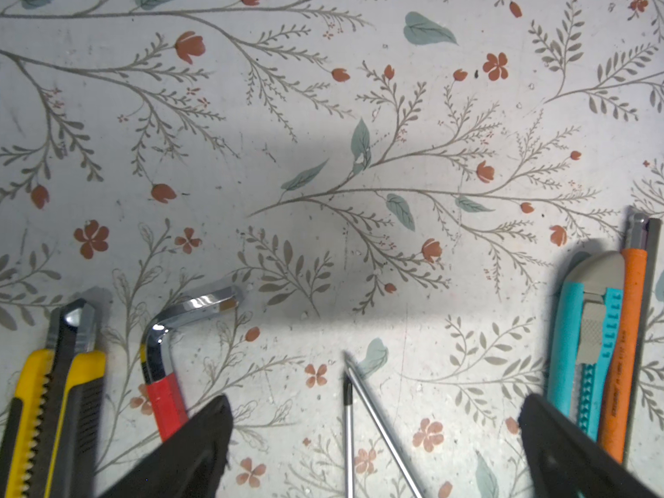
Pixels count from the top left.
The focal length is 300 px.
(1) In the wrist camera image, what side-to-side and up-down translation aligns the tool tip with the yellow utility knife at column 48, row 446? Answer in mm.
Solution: To face the yellow utility knife at column 48, row 446 head-on, the hand should translate 145 millimetres to the left and 46 millimetres down.
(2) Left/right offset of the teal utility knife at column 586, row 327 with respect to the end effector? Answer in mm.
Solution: Seen from the wrist camera, the teal utility knife at column 586, row 327 is offset from the fingertips by 113 millimetres to the right.
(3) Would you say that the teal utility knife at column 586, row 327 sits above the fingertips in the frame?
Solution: Yes.
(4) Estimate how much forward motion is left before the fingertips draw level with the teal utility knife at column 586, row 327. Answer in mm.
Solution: Moving straight along its axis, the tool tip reaches the level of the teal utility knife at column 586, row 327 after 58 millimetres.
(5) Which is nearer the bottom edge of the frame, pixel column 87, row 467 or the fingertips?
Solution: Pixel column 87, row 467 is closer to the bottom edge than the fingertips.
